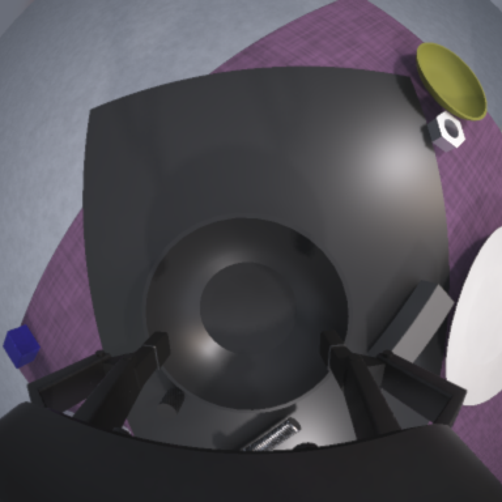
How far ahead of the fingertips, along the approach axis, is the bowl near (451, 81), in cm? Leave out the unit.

6.2

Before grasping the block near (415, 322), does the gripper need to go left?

no

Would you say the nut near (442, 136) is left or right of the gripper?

right

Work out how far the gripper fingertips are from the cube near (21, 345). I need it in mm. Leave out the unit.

256

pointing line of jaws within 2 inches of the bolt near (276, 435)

no

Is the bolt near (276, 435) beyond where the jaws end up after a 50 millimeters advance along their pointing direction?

no

